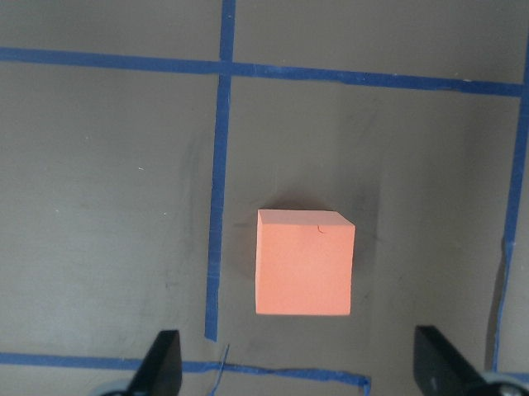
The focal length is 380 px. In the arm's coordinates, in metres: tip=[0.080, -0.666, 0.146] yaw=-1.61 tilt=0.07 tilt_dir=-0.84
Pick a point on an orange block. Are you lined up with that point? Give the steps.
Orange block: at (305, 262)
Spot straight below the gripper: (279, 280)
Gap right in the image ≈ 0.017 m
Gap up in the image ≈ 0.012 m
Image right, in the arm's axes = (cos(yaw), sin(yaw)) = (cos(-1.61), sin(-1.61)) = (-0.039, -0.999)
Image up, in the arm's axes = (-sin(yaw), cos(yaw)) = (0.999, -0.039)
Move = gap right × image right + gap up × image up = 0.017 × (-0.039, -0.999) + 0.012 × (0.999, -0.039) = (0.011, -0.017) m
Target = tip + move = (0.080, -0.666) + (0.011, -0.017) = (0.091, -0.683) m
Distance to move = √(0.011² + (-0.017)²) = 0.02025 m
Lined up (within 0.02 m)? 0.02025 ≥ 0.02, so no
